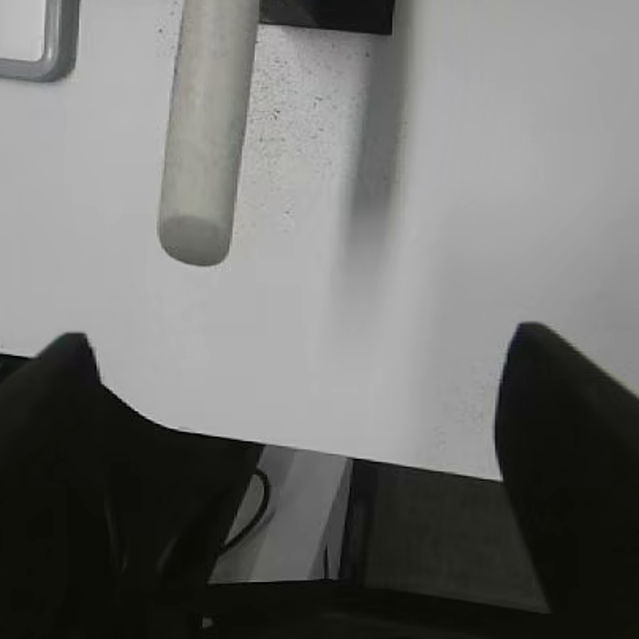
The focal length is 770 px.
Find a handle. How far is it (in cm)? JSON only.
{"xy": [209, 100], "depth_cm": 18.7}
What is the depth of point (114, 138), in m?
0.339
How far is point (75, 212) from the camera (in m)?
0.346
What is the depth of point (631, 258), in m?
0.322
